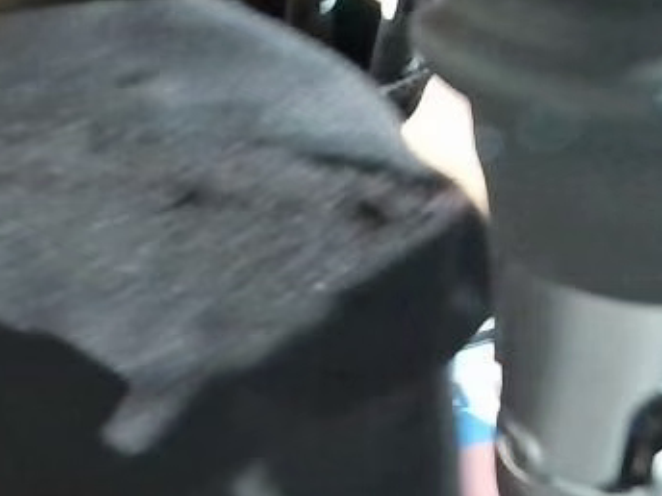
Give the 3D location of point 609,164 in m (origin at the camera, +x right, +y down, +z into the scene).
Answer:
(0.022, -0.007, 0.051)

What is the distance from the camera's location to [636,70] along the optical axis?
0.046 m

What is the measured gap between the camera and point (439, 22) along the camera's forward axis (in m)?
0.052

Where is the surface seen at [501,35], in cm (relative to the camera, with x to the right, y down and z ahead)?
(1.3, -1.7, 4.9)

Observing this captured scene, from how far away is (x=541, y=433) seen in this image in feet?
0.249

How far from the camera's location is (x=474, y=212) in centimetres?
7.8

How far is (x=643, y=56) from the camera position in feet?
0.149

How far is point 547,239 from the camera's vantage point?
0.058 m

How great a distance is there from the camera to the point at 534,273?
0.202 ft

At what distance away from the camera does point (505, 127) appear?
0.173 ft

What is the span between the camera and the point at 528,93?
5.0 centimetres

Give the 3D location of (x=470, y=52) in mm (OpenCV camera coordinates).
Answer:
(11, -16, 51)
